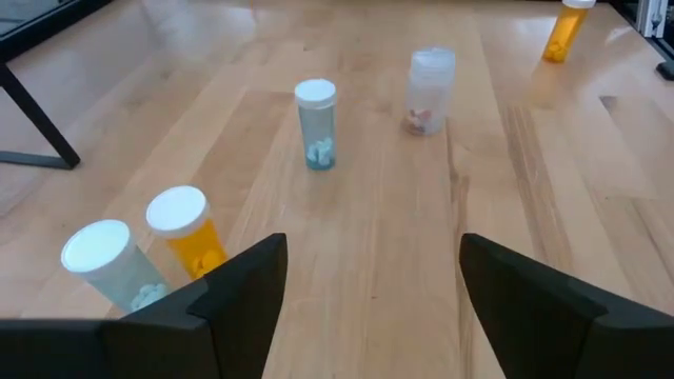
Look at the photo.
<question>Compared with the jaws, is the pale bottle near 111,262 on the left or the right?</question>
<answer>left</answer>
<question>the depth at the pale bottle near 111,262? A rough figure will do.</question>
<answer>roughly 14 centimeters</answer>
